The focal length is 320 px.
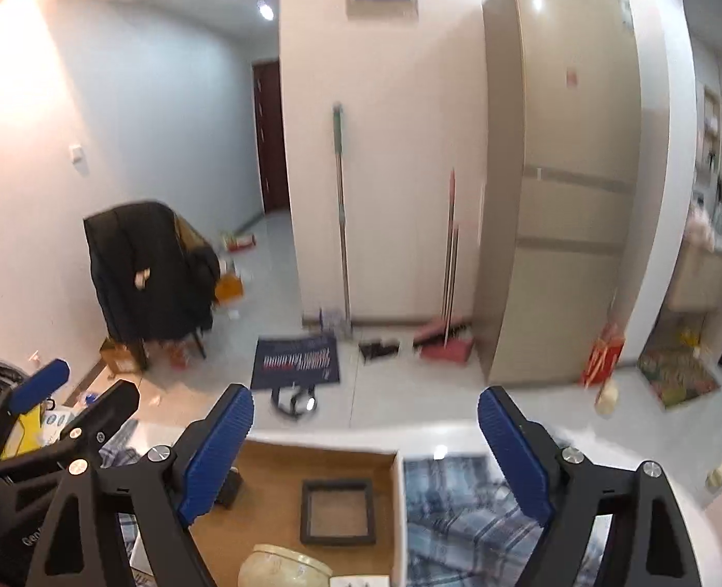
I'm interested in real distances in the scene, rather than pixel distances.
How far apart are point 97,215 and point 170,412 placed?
3.167 ft

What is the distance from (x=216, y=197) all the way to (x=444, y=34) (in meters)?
2.67

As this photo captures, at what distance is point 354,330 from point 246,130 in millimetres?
3127

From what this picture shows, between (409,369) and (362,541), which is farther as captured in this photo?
(409,369)

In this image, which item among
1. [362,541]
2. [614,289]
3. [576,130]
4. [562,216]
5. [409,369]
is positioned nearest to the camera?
[362,541]

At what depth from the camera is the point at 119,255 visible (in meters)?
1.08

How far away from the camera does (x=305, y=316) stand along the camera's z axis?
5.947ft

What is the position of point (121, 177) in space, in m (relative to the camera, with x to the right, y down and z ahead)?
(-1.615, -0.793, 1.599)

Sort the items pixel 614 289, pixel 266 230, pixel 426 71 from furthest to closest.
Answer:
pixel 266 230 → pixel 426 71 → pixel 614 289

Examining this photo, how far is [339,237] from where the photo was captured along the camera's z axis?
155.9 centimetres

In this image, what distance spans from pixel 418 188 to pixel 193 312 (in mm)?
1183

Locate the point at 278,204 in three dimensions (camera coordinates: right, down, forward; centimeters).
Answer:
(-112.7, -121.7, 415.6)

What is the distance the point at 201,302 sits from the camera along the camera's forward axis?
4.406 feet

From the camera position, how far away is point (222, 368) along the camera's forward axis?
1.52 m

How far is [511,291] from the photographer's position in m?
1.11

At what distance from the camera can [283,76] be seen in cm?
120.7

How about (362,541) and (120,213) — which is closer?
(362,541)

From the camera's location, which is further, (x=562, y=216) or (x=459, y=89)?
(x=459, y=89)

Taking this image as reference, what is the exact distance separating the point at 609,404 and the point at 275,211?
13.860 feet

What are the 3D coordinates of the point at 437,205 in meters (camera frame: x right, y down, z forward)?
(0.358, -0.414, 1.435)

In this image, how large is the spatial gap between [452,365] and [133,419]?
4.590 feet

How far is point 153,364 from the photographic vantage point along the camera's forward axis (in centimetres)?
152.7

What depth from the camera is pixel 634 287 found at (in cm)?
111.3
